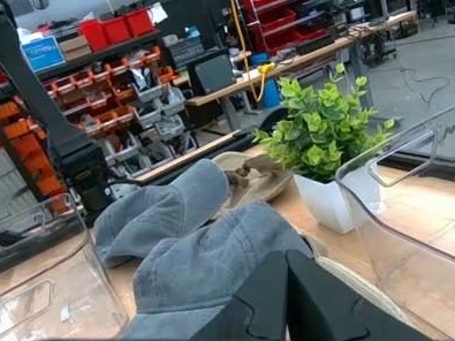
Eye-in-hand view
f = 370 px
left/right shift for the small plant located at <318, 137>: Right 5.8 centimetres.
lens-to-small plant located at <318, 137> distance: 34.7 centimetres.
